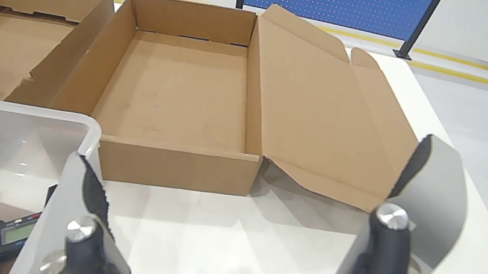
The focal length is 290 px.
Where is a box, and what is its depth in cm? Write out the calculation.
Location: (192, 92)
Opposite edges: (32, 73), (405, 118)
Span in the image = √((405 - 32)² + (118 - 73)²) = 376 px
Actual span ≈ 52.0 cm
Distance from the camera = focal length · actual span / span in the image = 290 · 52.0 / 376 = 40.1 cm
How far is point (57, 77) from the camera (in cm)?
35.5
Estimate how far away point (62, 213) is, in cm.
8.5
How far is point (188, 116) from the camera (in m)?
0.387
